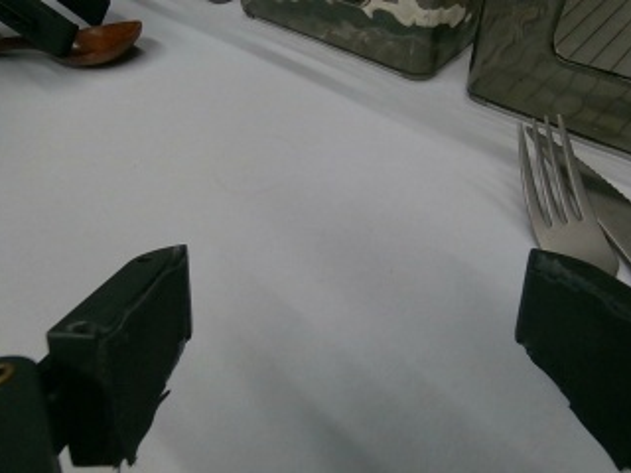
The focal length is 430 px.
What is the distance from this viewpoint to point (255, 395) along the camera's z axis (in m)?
0.131

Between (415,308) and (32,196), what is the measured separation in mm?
181

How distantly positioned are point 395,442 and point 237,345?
0.057m

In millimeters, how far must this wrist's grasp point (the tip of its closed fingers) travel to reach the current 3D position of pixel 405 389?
46

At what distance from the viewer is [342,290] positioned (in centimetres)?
15.1

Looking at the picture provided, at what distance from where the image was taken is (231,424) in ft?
0.416

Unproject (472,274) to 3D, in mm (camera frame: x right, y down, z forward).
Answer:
(54, 13, 149)

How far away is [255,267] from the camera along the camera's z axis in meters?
0.161

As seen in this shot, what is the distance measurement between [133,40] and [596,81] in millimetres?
253

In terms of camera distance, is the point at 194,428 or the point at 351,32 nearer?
the point at 194,428

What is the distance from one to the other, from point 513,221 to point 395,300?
0.185 feet

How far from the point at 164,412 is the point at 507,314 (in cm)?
11.2

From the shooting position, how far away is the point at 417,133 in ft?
0.649

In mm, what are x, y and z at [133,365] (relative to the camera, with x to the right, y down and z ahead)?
(-28, 20, 65)

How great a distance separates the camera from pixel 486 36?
18.3 cm

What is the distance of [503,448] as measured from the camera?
0.115 m

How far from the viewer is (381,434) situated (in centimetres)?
12.1

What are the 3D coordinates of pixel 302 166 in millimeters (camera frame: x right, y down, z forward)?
(-6, -31, 192)

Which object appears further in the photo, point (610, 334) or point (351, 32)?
point (351, 32)

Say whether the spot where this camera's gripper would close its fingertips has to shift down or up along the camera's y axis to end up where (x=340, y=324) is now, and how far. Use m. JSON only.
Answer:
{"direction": "down", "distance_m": 0.023}

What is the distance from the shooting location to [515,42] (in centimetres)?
17.6

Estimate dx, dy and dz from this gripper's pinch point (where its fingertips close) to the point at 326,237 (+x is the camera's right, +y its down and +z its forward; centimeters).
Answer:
(-0.4, -0.6, 5.4)

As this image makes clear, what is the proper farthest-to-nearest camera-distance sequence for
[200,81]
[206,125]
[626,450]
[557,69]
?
[200,81], [206,125], [557,69], [626,450]

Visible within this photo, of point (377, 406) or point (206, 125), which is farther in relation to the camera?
point (206, 125)

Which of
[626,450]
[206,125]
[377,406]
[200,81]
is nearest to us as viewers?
[626,450]

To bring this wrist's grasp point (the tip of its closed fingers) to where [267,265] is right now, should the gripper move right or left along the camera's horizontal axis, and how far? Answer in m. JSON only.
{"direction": "left", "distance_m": 0.026}
